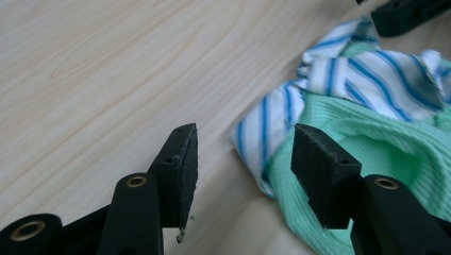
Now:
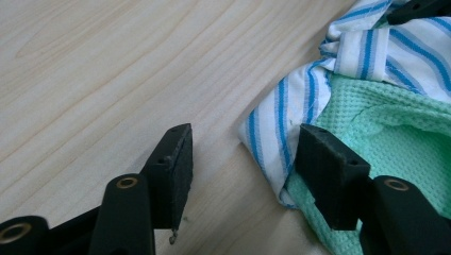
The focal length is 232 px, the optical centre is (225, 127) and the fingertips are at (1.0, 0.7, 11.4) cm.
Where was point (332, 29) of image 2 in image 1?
[306, 56]
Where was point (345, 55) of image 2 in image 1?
[314, 77]
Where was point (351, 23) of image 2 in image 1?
[321, 52]
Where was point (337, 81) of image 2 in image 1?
[309, 97]
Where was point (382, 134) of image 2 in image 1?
[343, 142]
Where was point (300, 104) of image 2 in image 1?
[279, 115]
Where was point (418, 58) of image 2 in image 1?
[368, 81]
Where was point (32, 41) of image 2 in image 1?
[63, 65]
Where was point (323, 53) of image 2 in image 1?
[299, 75]
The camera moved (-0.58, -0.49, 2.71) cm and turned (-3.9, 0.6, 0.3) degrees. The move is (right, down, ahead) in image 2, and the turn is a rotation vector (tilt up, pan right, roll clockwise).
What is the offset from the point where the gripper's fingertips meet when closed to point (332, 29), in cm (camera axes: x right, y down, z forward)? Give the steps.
In image 1: (306, 56)
Lens distortion: small
Corrected for the turn = (306, 56) rotated by (3.9, -0.6, -0.3) degrees = (305, 38)
Parallax in x = 305 - 332 = -27 px
Pixels from centre = 305 - 225 = 80 px
Depth = (focal length * move right - pixels from centre * move ahead) / parallax = (232 * (-0.58) - 80 * 2.71) / (-27) = (-134.56 - 216.8) / (-27) = -351.36 / (-27) = 13.0 cm
Right of the camera = (x - centre x) * depth / focal length = (332 - 225) * 13.0 / 232 = 6.0 cm
Down from the camera = (y - centre y) * depth / focal length = (29 - 127) * 13.0 / 232 = -5.5 cm
Offset = (right, down, depth) - fingertips = (6.0, -5.5, 13.0) - (1.0, 0.7, 11.4) = (5.0, -6.2, 1.6) cm
Between the fingers? no
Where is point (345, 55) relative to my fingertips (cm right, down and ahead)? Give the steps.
In image 1: (314, 77)
Lens distortion: small
Corrected for the turn = (314, 77) rotated by (3.9, -0.6, -0.3) degrees = (312, 60)
Parallax in x = 312 - 345 = -33 px
Pixels from centre = 312 - 225 = 87 px
Depth = (focal length * move right - pixels from centre * move ahead) / parallax = (232 * (-0.58) - 87 * 2.71) / (-33) = (-134.56 - 235.77) / (-33) = -370.33 / (-33) = 11.2 cm
Right of the camera = (x - centre x) * depth / focal length = (345 - 225) * 11.2 / 232 = 5.8 cm
Down from the camera = (y - centre y) * depth / focal length = (55 - 127) * 11.2 / 232 = -3.5 cm
Offset = (right, down, depth) - fingertips = (5.8, -3.5, 11.2) - (1.0, 0.7, 11.4) = (4.8, -4.2, -0.2) cm
Between the fingers? no
